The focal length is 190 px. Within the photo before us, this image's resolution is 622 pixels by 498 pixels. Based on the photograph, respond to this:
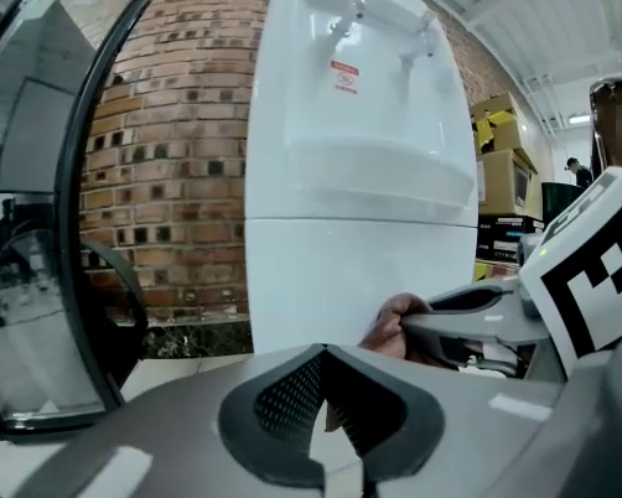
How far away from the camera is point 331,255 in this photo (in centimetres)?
14.2

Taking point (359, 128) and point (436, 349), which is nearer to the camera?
point (436, 349)

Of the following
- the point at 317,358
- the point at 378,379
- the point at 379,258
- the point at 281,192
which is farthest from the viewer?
the point at 379,258

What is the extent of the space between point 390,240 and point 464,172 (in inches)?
6.73

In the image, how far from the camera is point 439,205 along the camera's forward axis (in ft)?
0.570

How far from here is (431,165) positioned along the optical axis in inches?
6.63

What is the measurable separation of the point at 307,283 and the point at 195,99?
65.9 cm

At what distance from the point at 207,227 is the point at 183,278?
16.3 cm

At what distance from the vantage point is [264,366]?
0.256 ft

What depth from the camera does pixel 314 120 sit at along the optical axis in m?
0.151

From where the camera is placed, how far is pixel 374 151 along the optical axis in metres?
0.145

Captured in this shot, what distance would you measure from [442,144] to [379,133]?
0.111 m

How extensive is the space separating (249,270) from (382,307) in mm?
121

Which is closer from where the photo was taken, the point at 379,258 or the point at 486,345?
the point at 486,345

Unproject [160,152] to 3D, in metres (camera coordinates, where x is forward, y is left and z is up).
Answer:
(0.426, 0.434, 0.276)

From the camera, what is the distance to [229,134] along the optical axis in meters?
0.478

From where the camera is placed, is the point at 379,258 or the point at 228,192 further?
the point at 228,192

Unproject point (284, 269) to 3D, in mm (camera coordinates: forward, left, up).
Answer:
(134, 19, -15)

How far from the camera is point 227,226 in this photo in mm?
507

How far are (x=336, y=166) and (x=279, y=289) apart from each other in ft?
0.335

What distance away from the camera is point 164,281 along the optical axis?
0.466m

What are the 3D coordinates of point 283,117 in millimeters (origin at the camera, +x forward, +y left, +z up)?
(123, 22, 98)

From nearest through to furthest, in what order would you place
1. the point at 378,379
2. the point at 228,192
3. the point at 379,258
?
the point at 378,379, the point at 379,258, the point at 228,192
